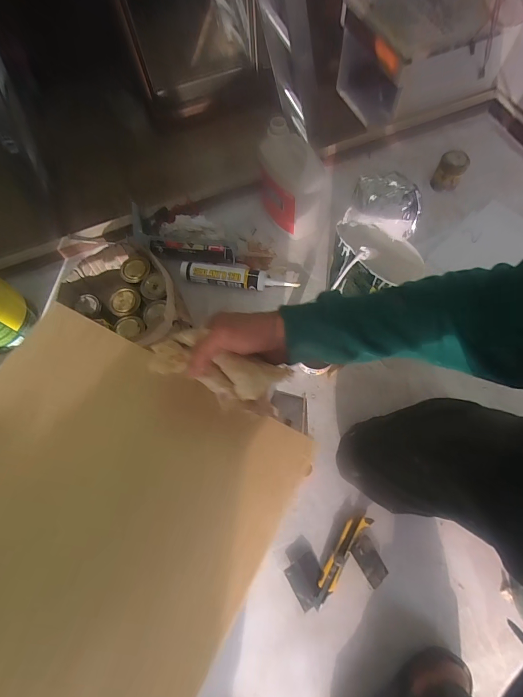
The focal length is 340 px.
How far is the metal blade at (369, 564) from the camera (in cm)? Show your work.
Opposite edges: (356, 538), (382, 581)
True size parallel to the image plane ≈ 9.4 cm
Size in the image = √((382 − 356)² + (581 − 538)²) = 50 px
Depth = focal length × true size / size in the image = 340 × 9.4 / 50 = 63.9 cm
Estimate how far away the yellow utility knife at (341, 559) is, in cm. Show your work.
Opposite edges: (366, 517), (314, 606)
True size parallel to the image plane ≈ 19.4 cm
Size in the image = √((366 − 314)² + (606 − 517)²) = 103 px
Depth = focal length × true size / size in the image = 340 × 19.4 / 103 = 64.0 cm
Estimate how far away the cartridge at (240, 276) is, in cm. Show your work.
Opposite edges: (180, 269), (300, 284)
True size parallel to the image plane ≈ 30.8 cm
Size in the image = √((300 − 180)² + (284 − 269)²) = 121 px
Depth = focal length × true size / size in the image = 340 × 30.8 / 121 = 86.5 cm
